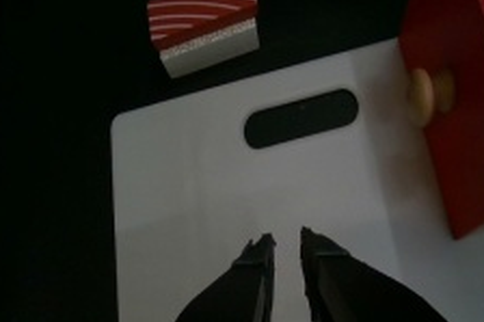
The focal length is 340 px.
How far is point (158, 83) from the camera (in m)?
0.260
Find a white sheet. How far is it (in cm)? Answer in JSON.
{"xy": [199, 212], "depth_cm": 23.1}
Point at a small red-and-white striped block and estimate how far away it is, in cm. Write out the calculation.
Location: (204, 18)
Edge pixels: (154, 42), (255, 6)
Apparent size = √((255 - 154)² + (42 - 6)²) = 107 px
Actual size ≈ 7.3 cm
Depth = focal length × actual size / apparent size = 340 × 7.3 / 107 = 23.2 cm
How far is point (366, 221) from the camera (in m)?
0.220
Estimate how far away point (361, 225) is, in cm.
22.0
